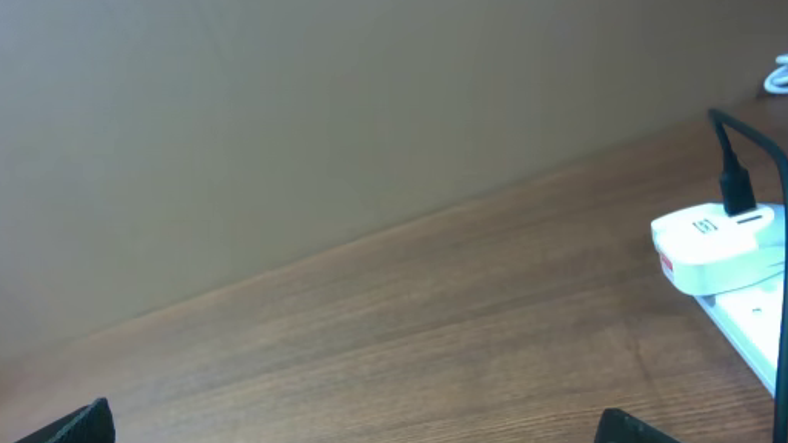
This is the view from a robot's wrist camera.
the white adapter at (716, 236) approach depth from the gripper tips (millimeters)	192
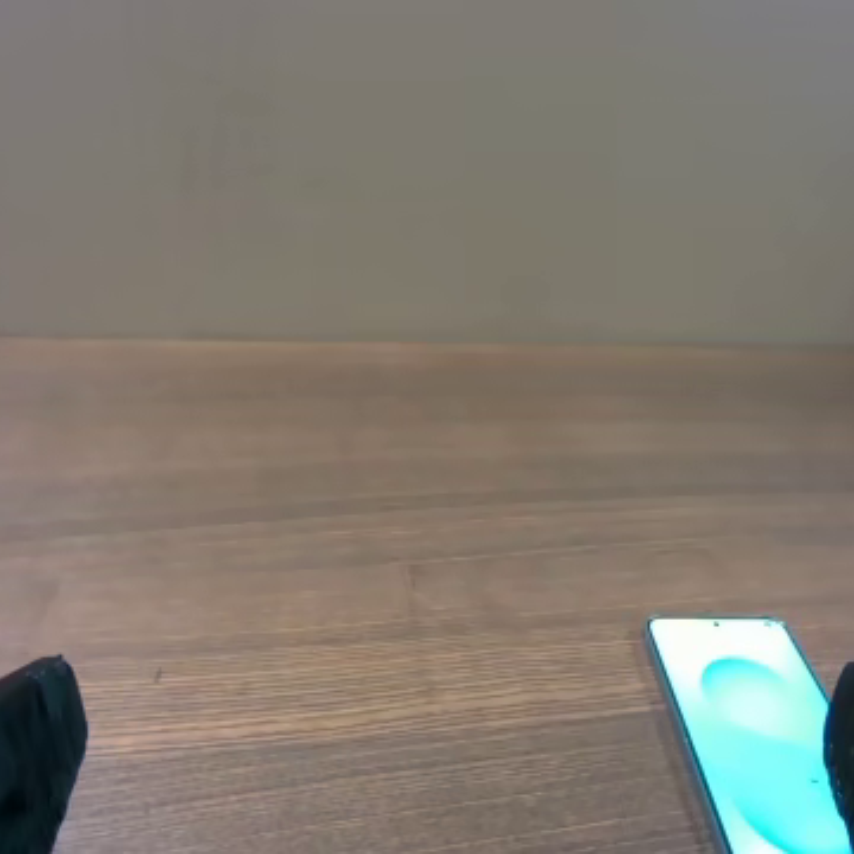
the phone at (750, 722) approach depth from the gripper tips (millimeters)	158
